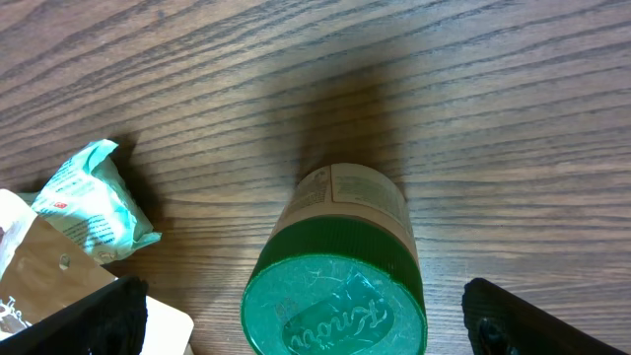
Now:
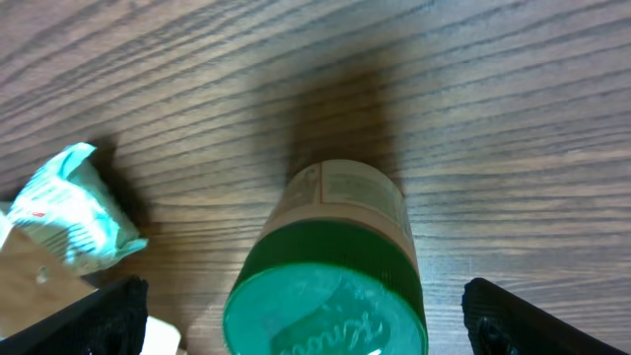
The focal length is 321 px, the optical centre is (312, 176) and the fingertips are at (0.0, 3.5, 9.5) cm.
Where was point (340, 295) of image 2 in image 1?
[349, 284]
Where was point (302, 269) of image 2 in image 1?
[315, 260]
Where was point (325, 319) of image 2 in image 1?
[335, 306]
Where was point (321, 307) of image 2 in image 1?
[332, 294]
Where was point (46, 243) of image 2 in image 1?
[66, 232]
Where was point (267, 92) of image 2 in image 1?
[282, 98]
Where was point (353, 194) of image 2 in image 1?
[361, 195]
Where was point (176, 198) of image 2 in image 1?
[190, 195]
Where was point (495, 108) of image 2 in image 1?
[493, 121]
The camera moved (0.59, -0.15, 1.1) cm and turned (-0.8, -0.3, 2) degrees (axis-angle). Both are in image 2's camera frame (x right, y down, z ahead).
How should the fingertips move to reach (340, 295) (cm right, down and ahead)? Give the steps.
Match in image 1: (349, 284)
Lens distortion: small
Without the rotation = (349, 284) rotated by (0.8, 0.3, -2) degrees = (354, 278)
Shift in y = 278 - 295 = -17 px
Pixels from centre = 278 - 176 = 102 px
Depth = (focal length * move down - pixels from centre * move ahead) / shift = (321 * (-0.15) - 102 * 1.1) / (-17) = (-48.15 - 112.2) / (-17) = -160.35 / (-17) = 9.4 cm
Right of the camera = (x - centre x) * depth / focal length = (340 - 312) * 9.4 / 321 = 0.8 cm
Down from the camera = (y - centre y) * depth / focal length = (295 - 176) * 9.4 / 321 = 3.5 cm
From the fingertips = (right, down, depth) - fingertips = (0.8, 3.5, 9.4) - (0.0, 3.5, 9.5) = (0.8, 0.0, -0.1) cm
Between the fingers? yes
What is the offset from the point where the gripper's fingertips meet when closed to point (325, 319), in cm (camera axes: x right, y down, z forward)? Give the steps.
Match in image 1: (335, 306)
Lens distortion: small
Without the rotation = (335, 306) rotated by (0.8, 0.3, -2) degrees = (341, 300)
Shift in y = 300 - 319 = -19 px
Pixels from centre = 300 - 176 = 124 px
Depth = (focal length * move down - pixels from centre * move ahead) / shift = (321 * (-0.15) - 124 * 1.1) / (-19) = (-48.15 - 136.4) / (-19) = -184.55 / (-19) = 9.7 cm
Right of the camera = (x - centre x) * depth / focal length = (325 - 312) * 9.7 / 321 = 0.4 cm
Down from the camera = (y - centre y) * depth / focal length = (319 - 176) * 9.7 / 321 = 4.3 cm
From the fingertips = (right, down, depth) - fingertips = (0.4, 4.3, 9.7) - (0.0, 3.5, 9.5) = (0.4, 0.8, 0.2) cm
Between the fingers? yes
